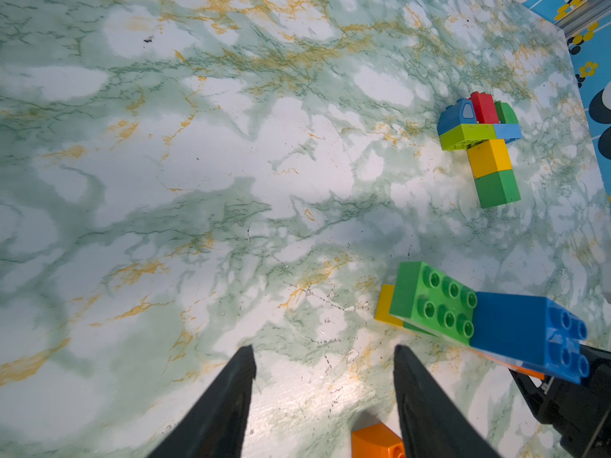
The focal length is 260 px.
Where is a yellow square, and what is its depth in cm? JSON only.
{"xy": [488, 156], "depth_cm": 32.1}
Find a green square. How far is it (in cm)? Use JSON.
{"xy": [433, 302], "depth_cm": 14.4}
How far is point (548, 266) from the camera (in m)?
0.381
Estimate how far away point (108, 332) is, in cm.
15.8
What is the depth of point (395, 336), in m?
0.246
